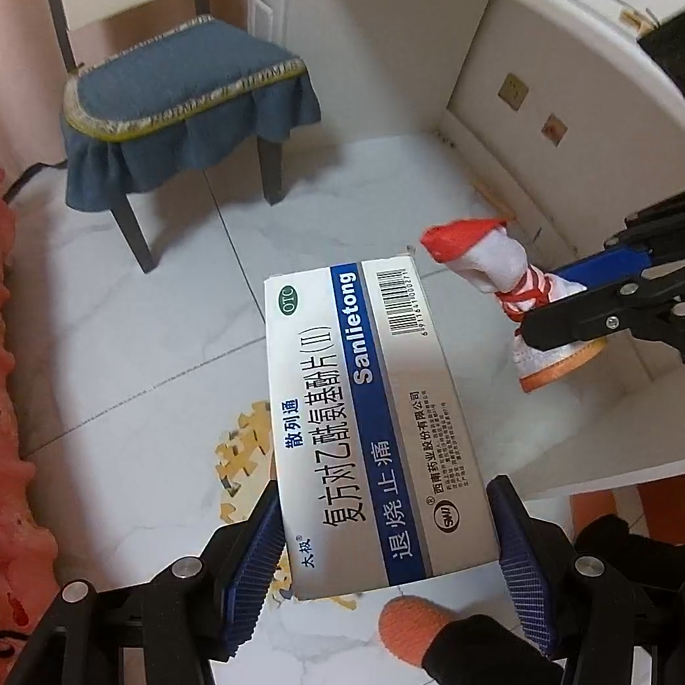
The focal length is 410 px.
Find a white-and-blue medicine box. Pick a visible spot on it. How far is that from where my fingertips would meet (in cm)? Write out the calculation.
Where the fingertips would meet: at (383, 498), depth: about 13.1 cm
White-and-blue medicine box: at (369, 421), depth: about 11.2 cm
Ahead = object depth - fingertip depth = 11.2 - 13.1 = -1.9 cm
Right of the fingertips: about -0.4 cm
Down from the fingertips: about -2.7 cm
Total distance = sqrt(ahead^2 + right^2 + down^2) = sqrt((-1.9)^2 + (-0.4)^2 + (-2.7)^2) = 3.3 cm
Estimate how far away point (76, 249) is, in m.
0.77
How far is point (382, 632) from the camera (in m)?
0.64
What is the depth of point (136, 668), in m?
0.53
